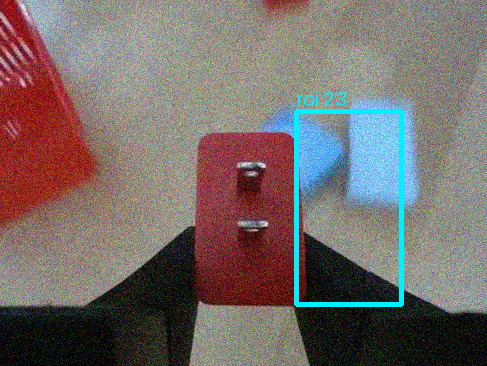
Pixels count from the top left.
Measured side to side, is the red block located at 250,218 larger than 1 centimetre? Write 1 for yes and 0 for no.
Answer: 1
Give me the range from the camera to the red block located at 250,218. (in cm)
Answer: Somewhere near 8.3 centimetres.
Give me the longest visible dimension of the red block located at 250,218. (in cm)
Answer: About 4.4 centimetres, I think.
